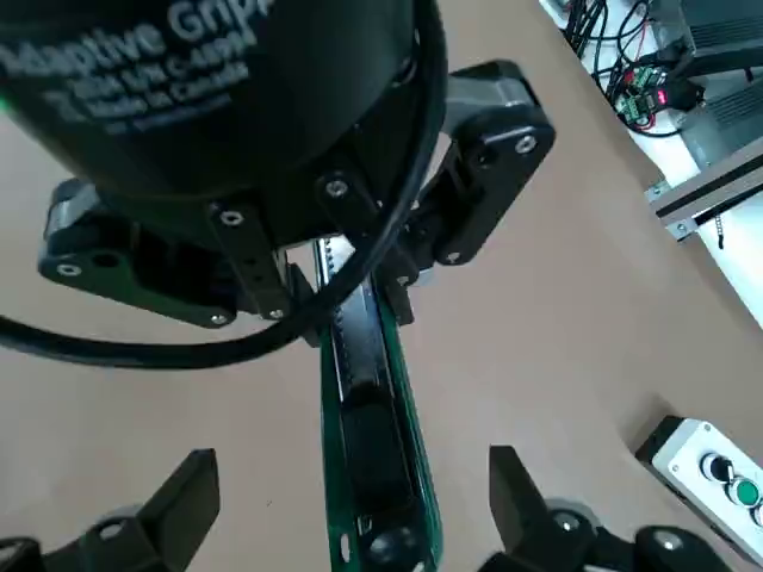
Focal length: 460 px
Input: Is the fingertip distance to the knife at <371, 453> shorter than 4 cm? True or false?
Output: true
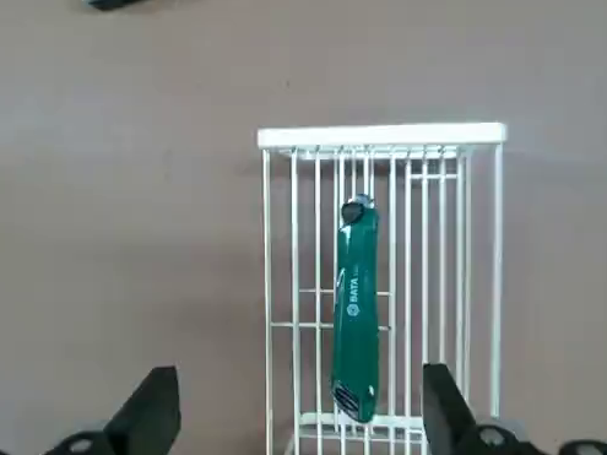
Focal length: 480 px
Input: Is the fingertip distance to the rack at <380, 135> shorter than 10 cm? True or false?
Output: false
